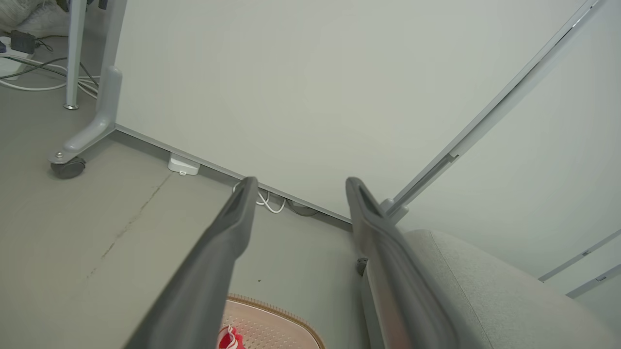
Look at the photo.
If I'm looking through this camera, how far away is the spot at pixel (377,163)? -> 80 cm
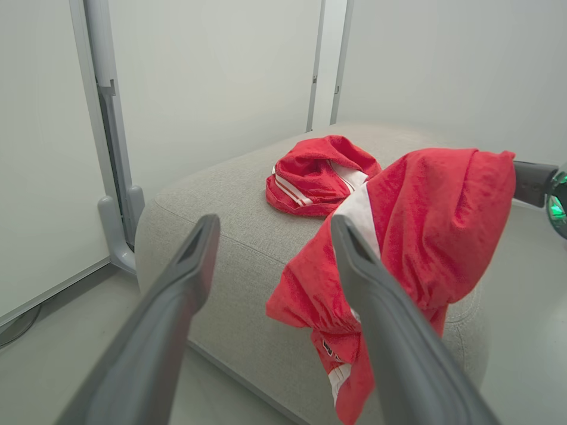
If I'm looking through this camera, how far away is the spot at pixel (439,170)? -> 19 cm
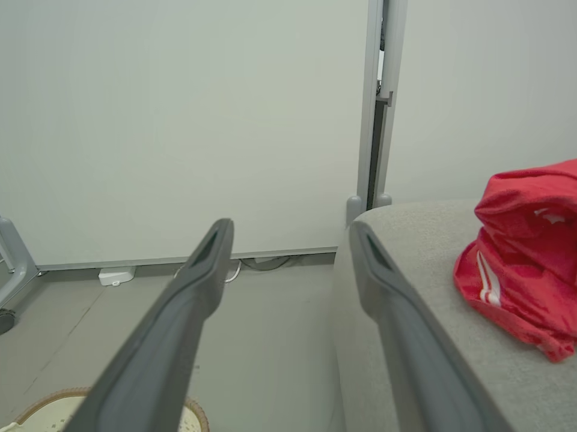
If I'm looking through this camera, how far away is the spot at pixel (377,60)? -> 62 cm
